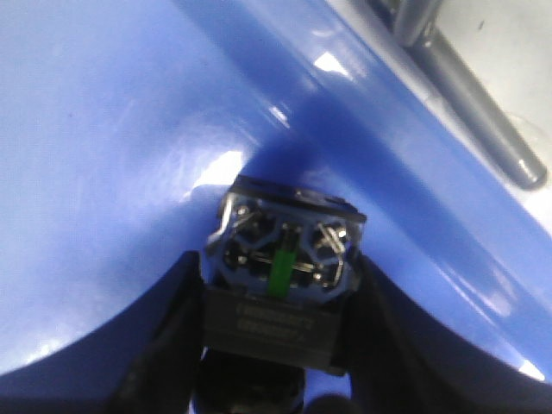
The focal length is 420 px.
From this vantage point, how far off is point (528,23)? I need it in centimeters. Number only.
12.0

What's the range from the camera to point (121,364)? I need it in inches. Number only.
2.6

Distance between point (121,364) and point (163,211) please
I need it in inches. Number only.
2.6

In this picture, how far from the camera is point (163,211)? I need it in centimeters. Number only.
12.7

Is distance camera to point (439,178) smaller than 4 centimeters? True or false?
False

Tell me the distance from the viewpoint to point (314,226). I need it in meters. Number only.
0.102

